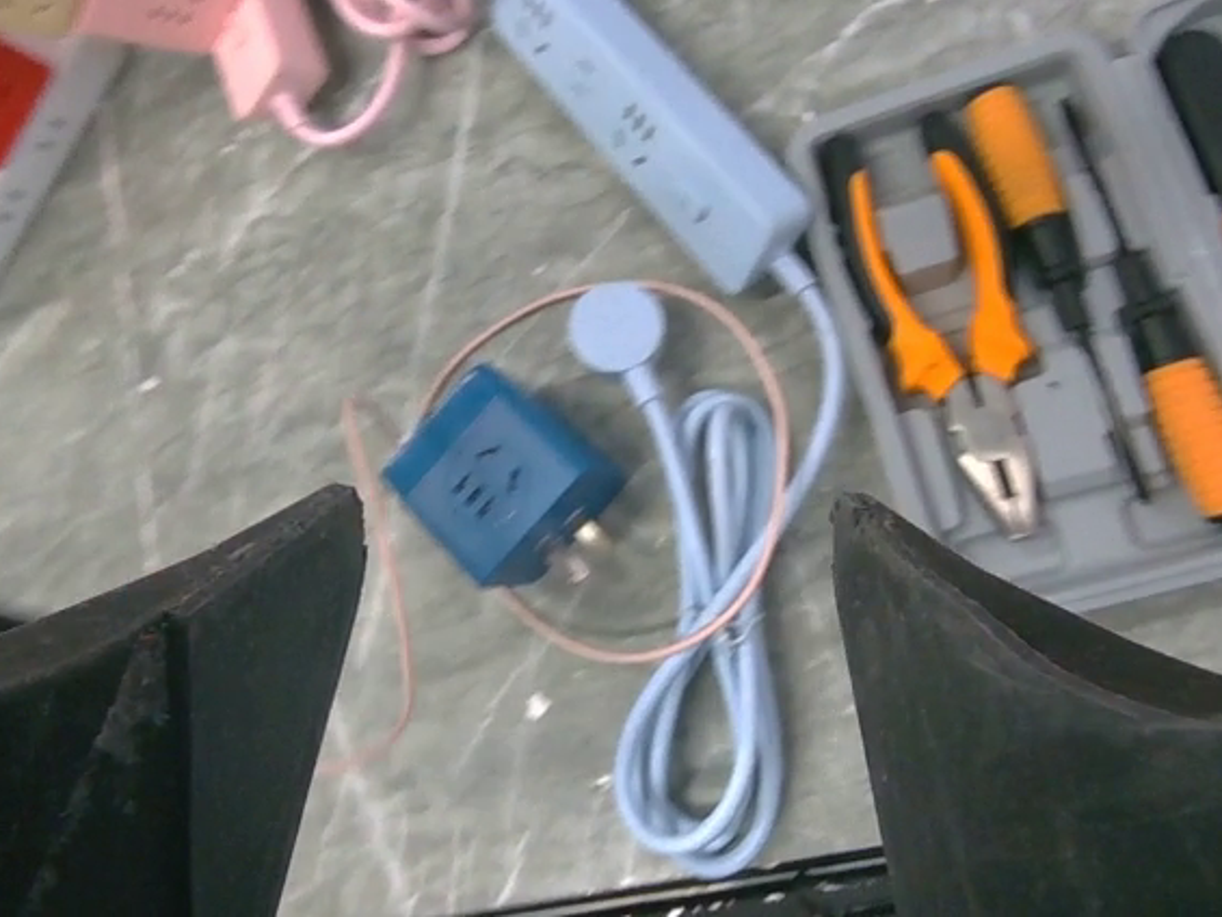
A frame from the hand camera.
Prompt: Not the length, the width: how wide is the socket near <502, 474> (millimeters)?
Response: 69

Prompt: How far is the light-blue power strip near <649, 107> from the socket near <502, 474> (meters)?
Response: 0.150

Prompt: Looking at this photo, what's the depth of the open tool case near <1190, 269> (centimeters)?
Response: 32.3

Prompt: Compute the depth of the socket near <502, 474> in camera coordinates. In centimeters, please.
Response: 33.4

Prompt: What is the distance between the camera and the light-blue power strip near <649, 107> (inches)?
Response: 14.1

